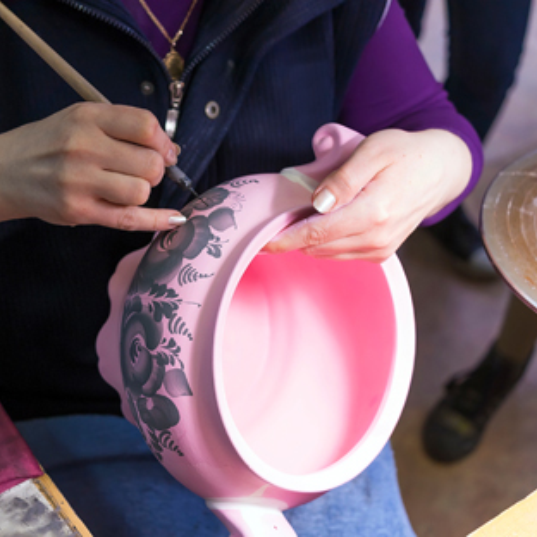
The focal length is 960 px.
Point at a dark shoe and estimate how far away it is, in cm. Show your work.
Pixel: (469, 407)
Opposite edges: (431, 456), (506, 360)
Size in the image = √((506 − 431)² + (456 − 360)²) = 122 px
Real size ≈ 17.0 cm
Depth = focal length × real size ÷ size in the image = 960 × 17.0 ÷ 122 = 133.8 cm
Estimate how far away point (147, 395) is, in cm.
64.5
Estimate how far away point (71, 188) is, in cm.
64.3
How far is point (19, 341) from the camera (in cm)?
86.1
